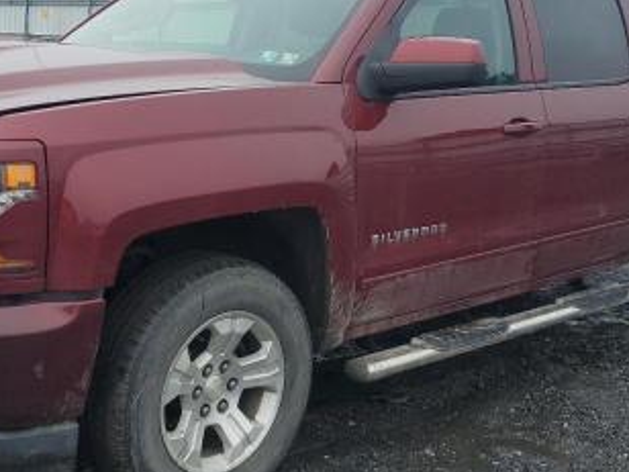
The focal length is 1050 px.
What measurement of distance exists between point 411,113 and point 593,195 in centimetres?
144

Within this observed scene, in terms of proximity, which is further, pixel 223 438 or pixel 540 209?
pixel 540 209

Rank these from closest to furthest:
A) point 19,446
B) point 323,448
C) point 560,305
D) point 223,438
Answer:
point 19,446, point 223,438, point 323,448, point 560,305

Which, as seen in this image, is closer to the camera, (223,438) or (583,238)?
(223,438)

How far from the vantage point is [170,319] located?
327 centimetres

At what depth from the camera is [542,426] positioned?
15.3ft

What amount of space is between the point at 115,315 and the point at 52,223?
46 centimetres

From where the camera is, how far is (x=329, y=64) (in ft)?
12.5

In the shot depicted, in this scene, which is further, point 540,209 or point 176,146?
point 540,209

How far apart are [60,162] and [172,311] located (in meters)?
0.62

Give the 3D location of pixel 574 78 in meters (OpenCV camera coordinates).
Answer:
(1.21, -0.74, 5.01)

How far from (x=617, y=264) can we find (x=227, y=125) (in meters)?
2.89

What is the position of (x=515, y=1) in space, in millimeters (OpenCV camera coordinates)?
(895, -1050, 4766)

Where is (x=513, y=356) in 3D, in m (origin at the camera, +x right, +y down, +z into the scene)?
(1.05, 0.63, 5.64)

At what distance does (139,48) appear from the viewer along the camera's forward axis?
4.34 metres

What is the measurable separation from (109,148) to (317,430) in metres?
1.84

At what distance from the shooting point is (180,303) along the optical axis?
130 inches

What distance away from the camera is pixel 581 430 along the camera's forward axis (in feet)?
15.2

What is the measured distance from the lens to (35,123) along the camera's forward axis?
2.96 meters

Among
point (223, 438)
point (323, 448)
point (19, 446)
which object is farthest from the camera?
point (323, 448)

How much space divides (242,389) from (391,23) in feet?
4.91

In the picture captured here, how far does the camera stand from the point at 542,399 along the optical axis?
5005 mm

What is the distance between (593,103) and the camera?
16.4 ft
